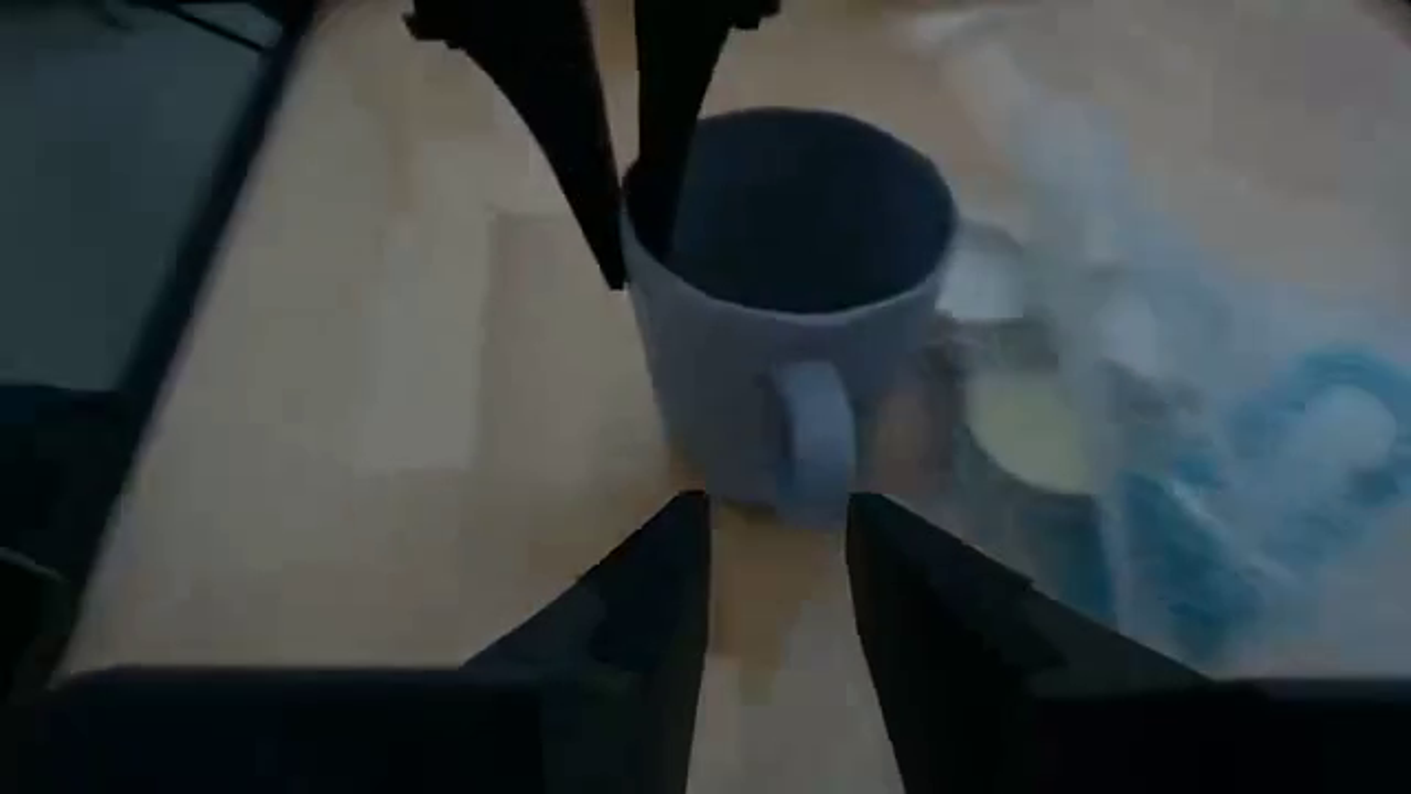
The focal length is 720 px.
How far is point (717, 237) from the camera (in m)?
0.226
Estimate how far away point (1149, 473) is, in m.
0.223
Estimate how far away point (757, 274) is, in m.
0.236
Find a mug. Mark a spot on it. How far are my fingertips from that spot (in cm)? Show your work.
Where the fingertips would meet: at (778, 521), depth ≈ 10.9 cm
Mug: at (757, 263), depth ≈ 23.4 cm
Forward = object depth - fingertip depth = 23.4 - 10.9 = 12.5 cm
Right of the fingertips ≈ 0.5 cm
Down from the fingertips ≈ -6.3 cm
Total distance = √(forward² + right² + down²) = √(12.5² + 0.5² + (-6.3)²) = 14.0 cm
